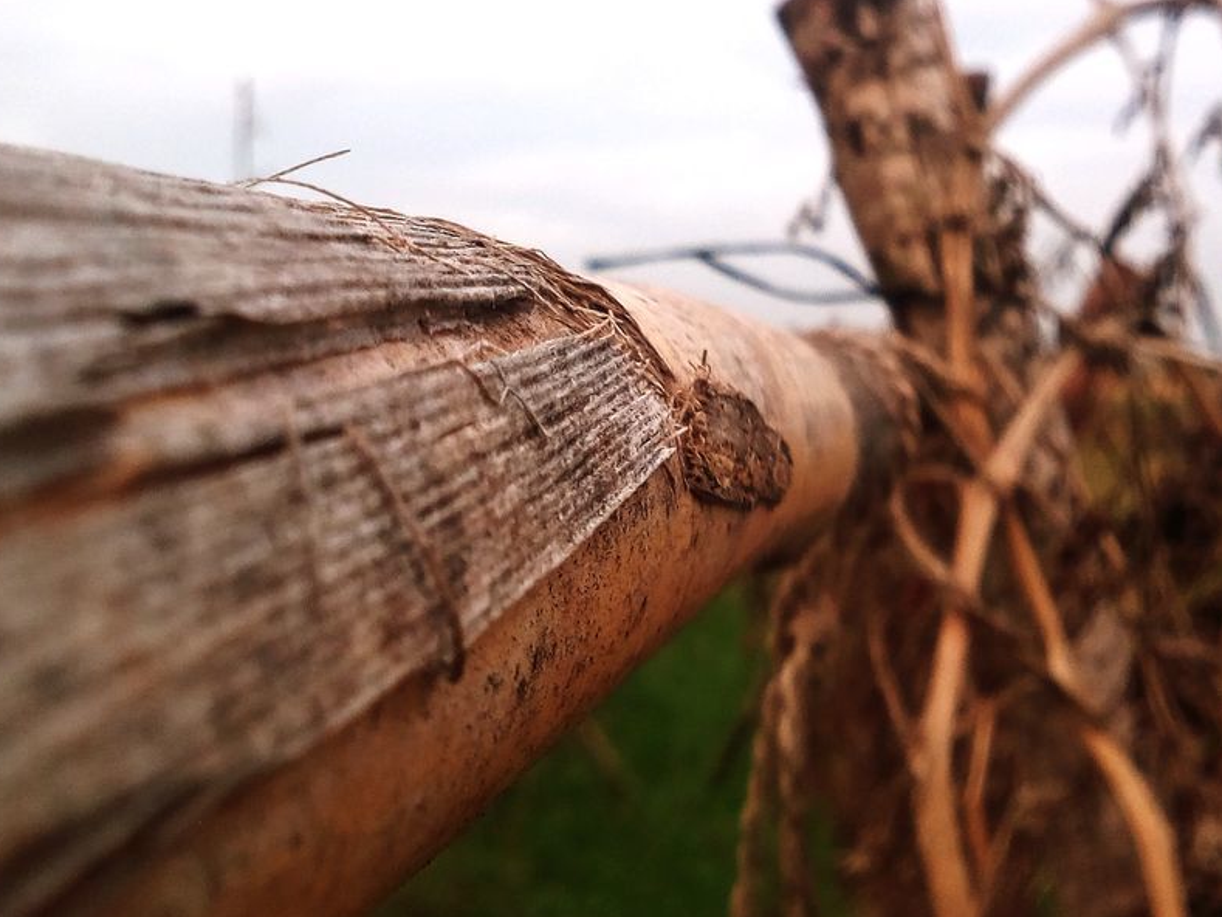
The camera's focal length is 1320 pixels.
the knot on wood at (731,448) depth value: 175 mm
camera-to-spot at (279,457) distance: 97 mm
the spot at (73,871) distance to camera: 79 mm
the spot at (211,634) distance from viewpoint: 88 mm
